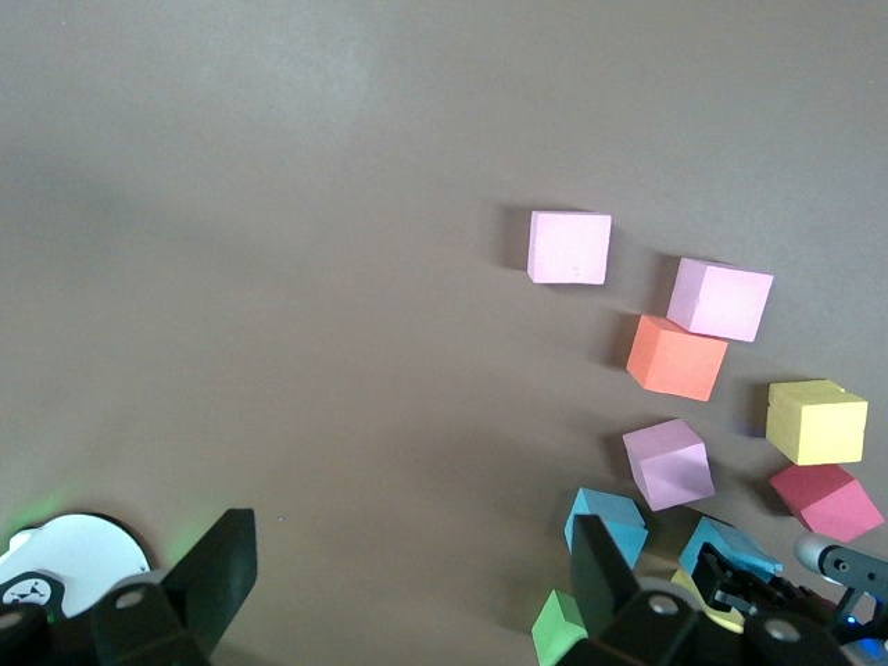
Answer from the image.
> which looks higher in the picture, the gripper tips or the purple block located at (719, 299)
The purple block located at (719, 299) is higher in the picture.
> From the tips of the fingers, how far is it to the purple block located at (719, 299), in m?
The distance from the fingertips to the purple block located at (719, 299) is 0.411 meters.
